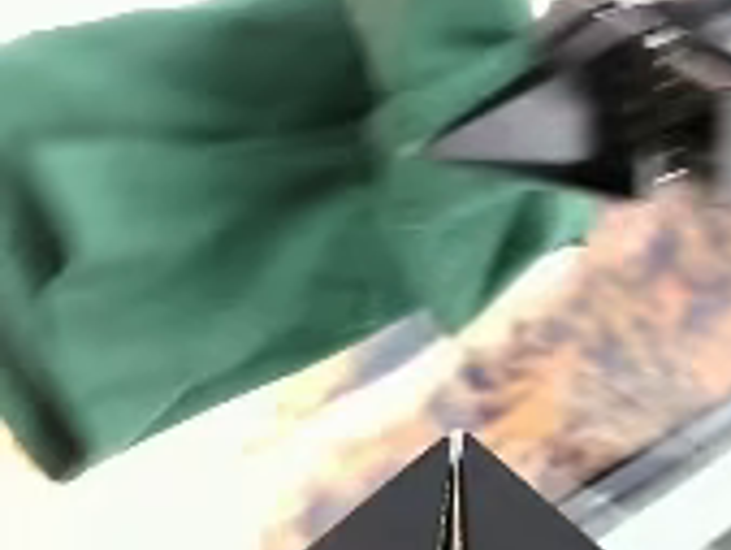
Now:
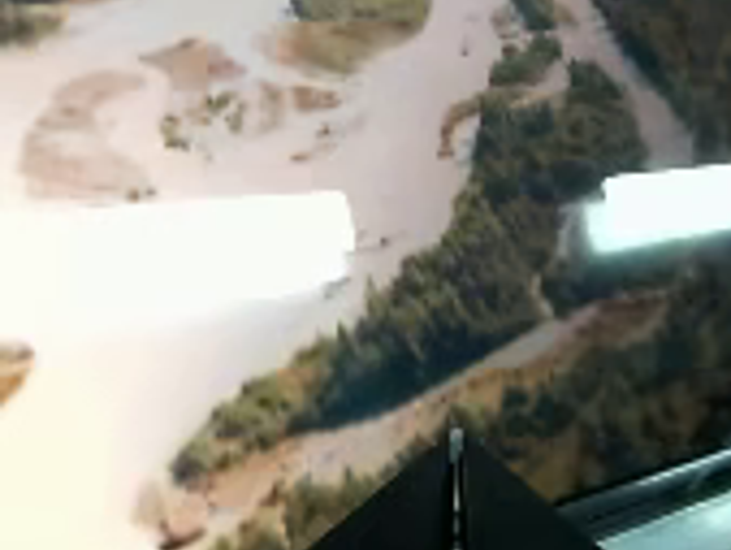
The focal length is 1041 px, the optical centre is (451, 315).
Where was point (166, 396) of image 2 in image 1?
[218, 489]
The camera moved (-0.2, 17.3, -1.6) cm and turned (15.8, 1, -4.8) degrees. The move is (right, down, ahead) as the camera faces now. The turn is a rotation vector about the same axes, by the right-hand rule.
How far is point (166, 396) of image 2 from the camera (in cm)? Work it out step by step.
Same point in image 1: (218, 489)
Lens distortion: small
With the camera's turn undone = (218, 489) rotated by (-15.8, -1, 4.8) degrees = (149, 784)
Disparity in y = 784 - 396 = 388 px
Pixels from centre = 784 - 315 = 469 px
Depth = (focal length * move down - pixels from centre * move ahead) / disparity = (1041 * 17.3 - 469 * (-1.6)) / 388 = (18009.3 - (-750.4)) / 388 = 18759.7 / 388 = 48.3 cm
